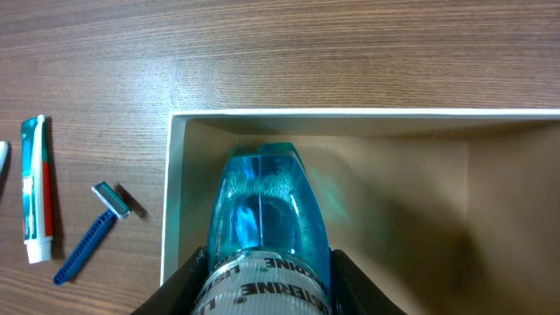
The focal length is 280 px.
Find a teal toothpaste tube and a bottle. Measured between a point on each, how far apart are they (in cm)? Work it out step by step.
Teal toothpaste tube: pixel (36, 192), depth ~ 27.0 cm
Bottle: pixel (269, 265), depth ~ 7.1 cm
Gap in the image plane ~ 23.0 cm
Depth gap = 27.0 - 7.1 = 19.9 cm
Total distance = sqrt(gap in the image plane**2 + depth gap**2) = sqrt(23.0**2 + 19.9**2) = 30.4 cm
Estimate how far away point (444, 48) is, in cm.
21.6
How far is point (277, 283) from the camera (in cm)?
6.5
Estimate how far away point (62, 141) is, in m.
0.285
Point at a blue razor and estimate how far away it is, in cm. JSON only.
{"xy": [117, 211], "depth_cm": 24.9}
